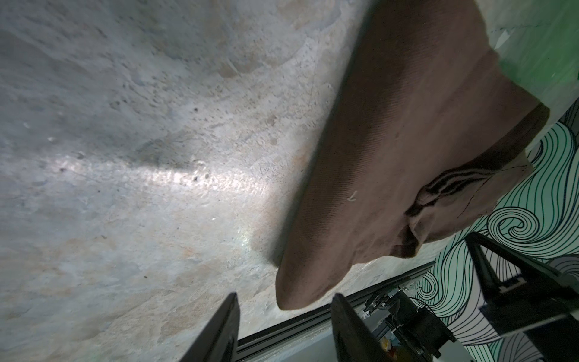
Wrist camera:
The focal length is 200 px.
| the surface at column 523, row 48 distance from lens | 9.0 inches. |
| range to the surface at column 279, row 62 | 4.2 inches. |
| viewer distance to the surface at column 319, row 233 | 6.2 inches. |
